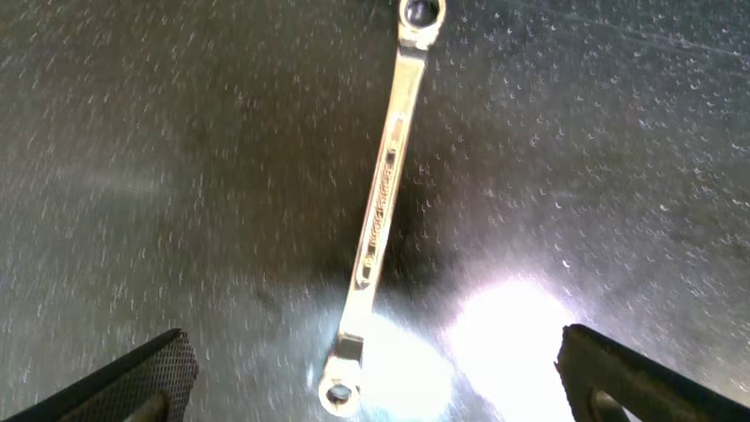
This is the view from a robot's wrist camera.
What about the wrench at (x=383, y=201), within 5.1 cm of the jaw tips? No.
